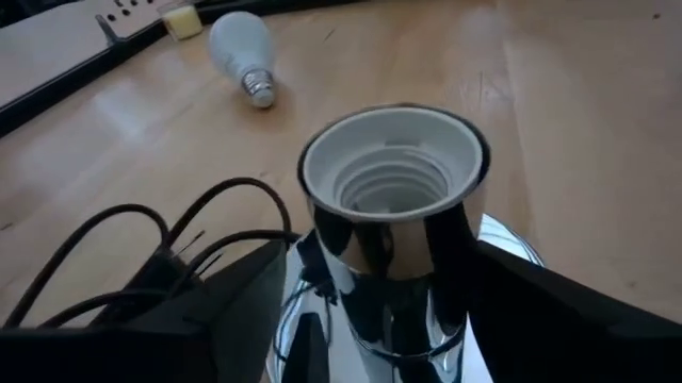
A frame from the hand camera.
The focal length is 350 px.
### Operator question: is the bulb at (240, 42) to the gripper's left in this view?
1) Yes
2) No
1

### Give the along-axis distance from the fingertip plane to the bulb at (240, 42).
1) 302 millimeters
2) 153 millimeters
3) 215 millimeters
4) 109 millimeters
3

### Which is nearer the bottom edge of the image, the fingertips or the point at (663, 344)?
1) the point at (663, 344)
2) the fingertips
1

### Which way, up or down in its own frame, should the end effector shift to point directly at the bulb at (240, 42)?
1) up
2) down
1

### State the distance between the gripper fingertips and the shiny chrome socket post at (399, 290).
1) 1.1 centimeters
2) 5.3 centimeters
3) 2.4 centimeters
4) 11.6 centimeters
3

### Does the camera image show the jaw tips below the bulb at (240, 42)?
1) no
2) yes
2

